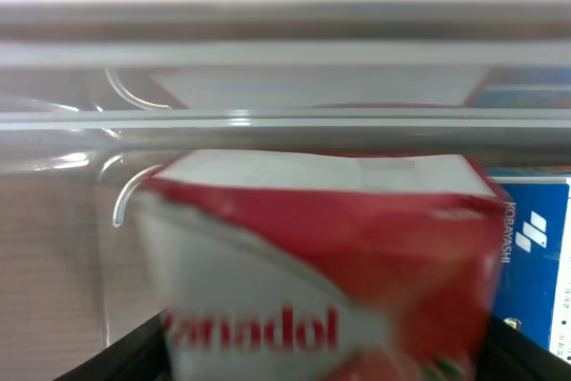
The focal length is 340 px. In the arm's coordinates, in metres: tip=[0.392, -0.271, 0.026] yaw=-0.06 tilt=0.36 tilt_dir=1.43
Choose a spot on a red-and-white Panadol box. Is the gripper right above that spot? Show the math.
Red-and-white Panadol box: pixel (324, 254)
Going straight down, the gripper lands at: (312, 312)
Offset right in the image: about 0.000 m
Offset up in the image: about 0.026 m
Image right, in the arm's axes = (cos(yaw), sin(yaw)) = (cos(-0.06), sin(-0.06)) = (0.998, -0.060)
Image up, in the arm's axes = (-sin(yaw), cos(yaw)) = (0.060, 0.998)
Move = offset right * image right + offset up * image up = 0.000 * (0.998, -0.060) + 0.026 * (0.060, 0.998) = (0.002, 0.026) m
Goal = tip + move = (0.392, -0.271) + (0.002, 0.026) = (0.394, -0.245) m
Distance to move = sqrt(0.002^2 + 0.026^2) = 0.026 m
Lined up (within 0.02 m)? 0.026 >= 0.02, so no
